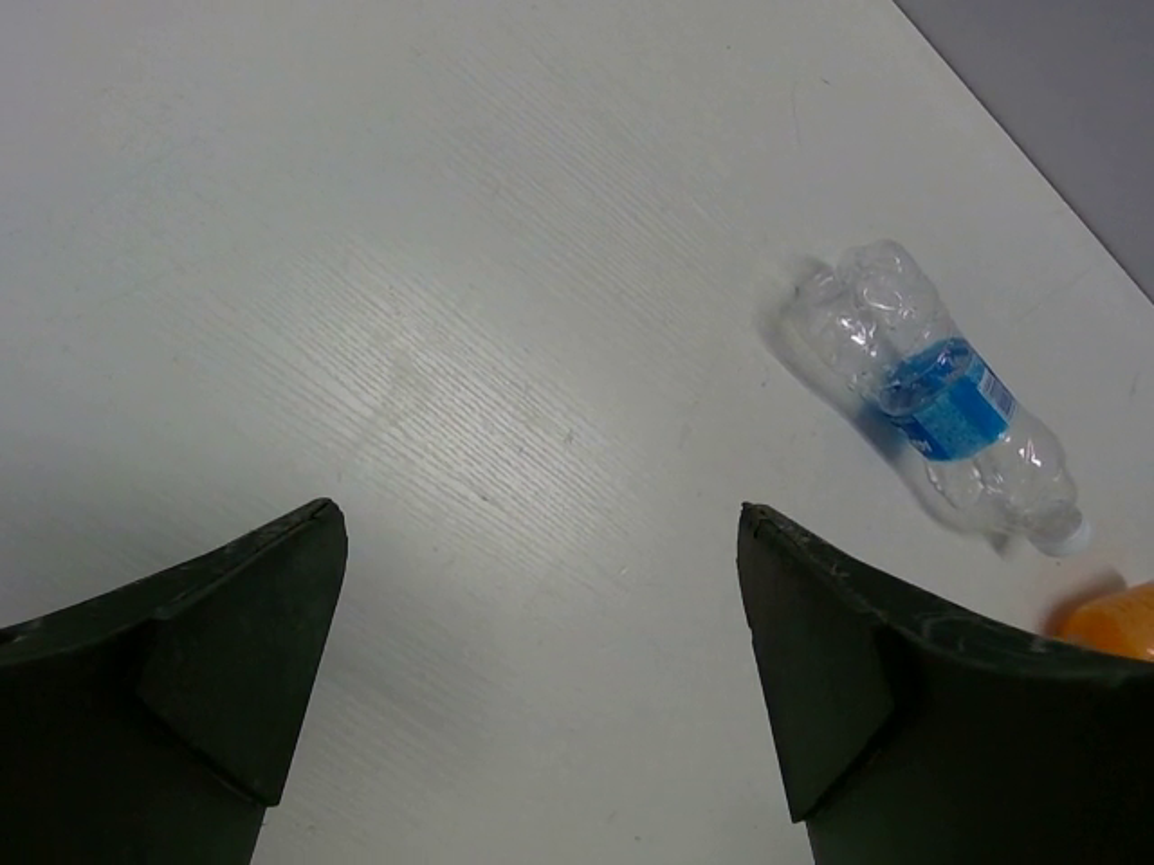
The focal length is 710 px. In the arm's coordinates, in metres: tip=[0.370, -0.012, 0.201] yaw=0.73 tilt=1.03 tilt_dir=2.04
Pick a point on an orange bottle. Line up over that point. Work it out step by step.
Orange bottle: pixel (1115, 622)
Spot straight below the gripper: (397, 512)
Error right in the picture ≈ 0.422 m
Error up in the picture ≈ -0.069 m
Picture right, in the arm's axes = (cos(yaw), sin(yaw)) = (cos(0.73), sin(0.73)) = (0.745, 0.667)
Picture up, in the arm's axes = (-sin(yaw), cos(yaw)) = (-0.667, 0.745)
Move = error right * picture right + error up * picture up = 0.422 * (0.745, 0.667) + (-0.069) * (-0.667, 0.745) = (0.360, 0.230) m
New position = tip + move = (0.370, -0.012) + (0.360, 0.230) = (0.730, 0.218) m
Length of the move = sqrt(0.360^2 + 0.230^2) = 0.427 m
Lined up before moving (within 0.02 m)? 0.427 >= 0.02, so no
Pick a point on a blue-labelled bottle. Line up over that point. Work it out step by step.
Blue-labelled bottle: pixel (871, 316)
Spot straight below the gripper: (397, 512)
Error right in the picture ≈ 0.244 m
Error up in the picture ≈ 0.105 m
Picture right, in the arm's axes = (cos(yaw), sin(yaw)) = (cos(0.73), sin(0.73)) = (0.745, 0.667)
Picture up, in the arm's axes = (-sin(yaw), cos(yaw)) = (-0.667, 0.745)
Move = error right * picture right + error up * picture up = 0.244 * (0.745, 0.667) + 0.105 * (-0.667, 0.745) = (0.112, 0.241) m
New position = tip + move = (0.370, -0.012) + (0.112, 0.241) = (0.482, 0.229) m
Length of the move = sqrt(0.112^2 + 0.241^2) = 0.266 m
Lined up before moving (within 0.02 m)? 0.266 >= 0.02, so no
